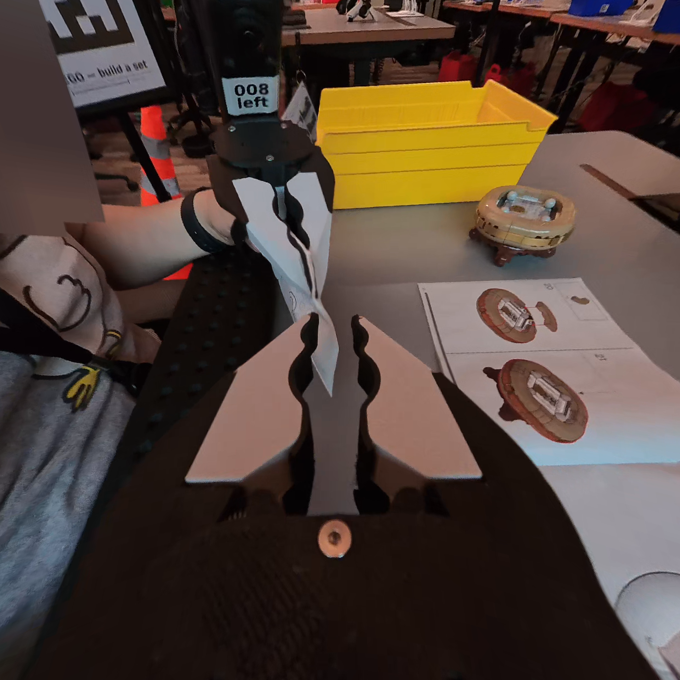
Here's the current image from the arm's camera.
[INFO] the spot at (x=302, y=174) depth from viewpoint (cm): 21.3
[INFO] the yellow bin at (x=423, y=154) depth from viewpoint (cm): 36.4
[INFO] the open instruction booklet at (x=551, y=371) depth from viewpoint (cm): 23.7
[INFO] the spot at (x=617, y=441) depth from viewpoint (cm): 19.5
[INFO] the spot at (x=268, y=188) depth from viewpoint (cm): 20.2
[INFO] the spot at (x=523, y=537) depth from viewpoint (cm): 5.4
